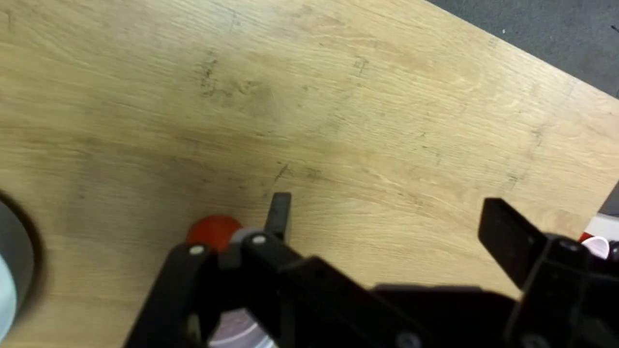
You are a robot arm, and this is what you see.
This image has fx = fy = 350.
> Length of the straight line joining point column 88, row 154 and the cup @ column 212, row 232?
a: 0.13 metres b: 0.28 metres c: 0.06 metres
a
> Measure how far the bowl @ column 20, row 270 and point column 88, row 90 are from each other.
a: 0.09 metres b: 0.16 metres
b
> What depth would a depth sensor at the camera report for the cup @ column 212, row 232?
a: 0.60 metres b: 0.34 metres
b
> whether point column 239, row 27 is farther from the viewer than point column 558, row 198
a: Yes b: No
b
